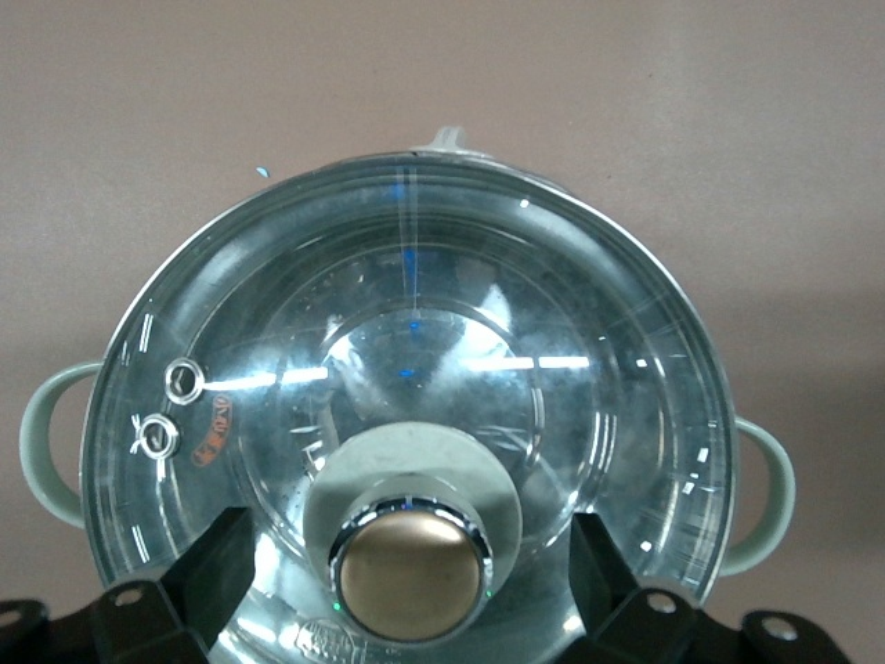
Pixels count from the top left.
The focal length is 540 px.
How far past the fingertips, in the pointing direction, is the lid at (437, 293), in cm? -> 2.6 cm.
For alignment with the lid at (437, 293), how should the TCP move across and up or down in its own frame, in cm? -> Right 0.7 cm / up 7.5 cm.
